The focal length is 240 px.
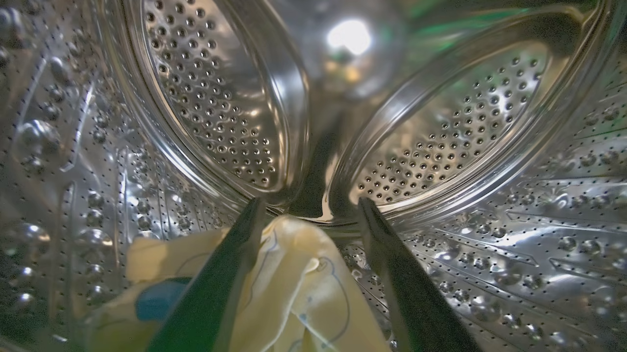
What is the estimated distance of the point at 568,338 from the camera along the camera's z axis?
0.425 feet

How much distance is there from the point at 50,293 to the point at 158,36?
0.192 metres

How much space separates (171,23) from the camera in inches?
7.47

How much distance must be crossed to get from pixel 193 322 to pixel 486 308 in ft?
0.663

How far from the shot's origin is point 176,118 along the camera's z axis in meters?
0.219

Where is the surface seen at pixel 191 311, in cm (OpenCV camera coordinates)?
(-3.0, 3.5, 5.8)

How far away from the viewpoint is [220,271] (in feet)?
0.228

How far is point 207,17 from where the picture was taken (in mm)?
185

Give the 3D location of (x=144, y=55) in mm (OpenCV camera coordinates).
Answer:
(-142, -97, 195)

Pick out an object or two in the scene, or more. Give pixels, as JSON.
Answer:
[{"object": "pale yellow garment", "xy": [303, 289]}]

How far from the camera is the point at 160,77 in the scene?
204mm

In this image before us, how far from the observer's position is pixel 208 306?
0.061m

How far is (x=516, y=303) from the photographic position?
15.9 centimetres

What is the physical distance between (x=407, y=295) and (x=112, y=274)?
0.553 ft

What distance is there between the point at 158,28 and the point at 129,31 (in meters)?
0.022
